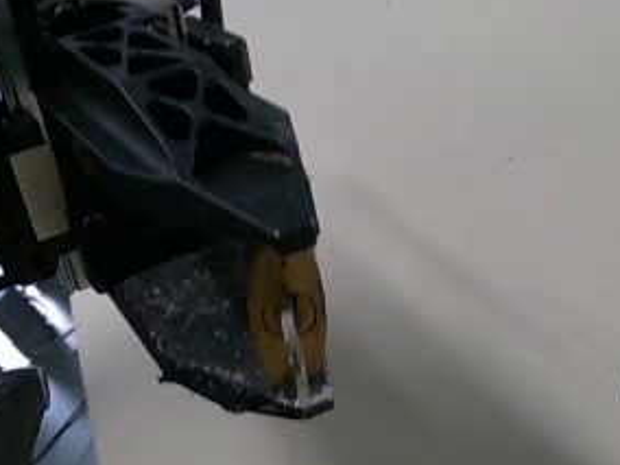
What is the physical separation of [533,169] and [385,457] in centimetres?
12.8

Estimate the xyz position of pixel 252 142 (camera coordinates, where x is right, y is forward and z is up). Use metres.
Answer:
(-0.009, 0.136, 0.014)

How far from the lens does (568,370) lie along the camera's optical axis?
24.4cm

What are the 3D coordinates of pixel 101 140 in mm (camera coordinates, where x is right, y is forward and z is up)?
(-35, 144, 15)

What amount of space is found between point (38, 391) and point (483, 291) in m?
0.207

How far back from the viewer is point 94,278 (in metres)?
0.186

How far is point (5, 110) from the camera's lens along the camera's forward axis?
0.539ft

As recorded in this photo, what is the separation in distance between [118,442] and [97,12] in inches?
7.80

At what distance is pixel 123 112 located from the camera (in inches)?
5.70

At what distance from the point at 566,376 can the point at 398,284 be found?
0.264ft

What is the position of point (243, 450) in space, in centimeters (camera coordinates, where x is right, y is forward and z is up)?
(-2.2, 28.4, -7.3)

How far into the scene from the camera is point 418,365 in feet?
0.897

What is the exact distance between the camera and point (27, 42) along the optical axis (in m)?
0.161

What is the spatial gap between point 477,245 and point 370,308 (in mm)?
43

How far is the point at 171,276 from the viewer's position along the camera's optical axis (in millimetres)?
172

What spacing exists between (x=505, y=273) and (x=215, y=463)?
11.6 centimetres

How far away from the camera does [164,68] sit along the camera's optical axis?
5.83 inches

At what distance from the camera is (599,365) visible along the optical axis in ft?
0.789
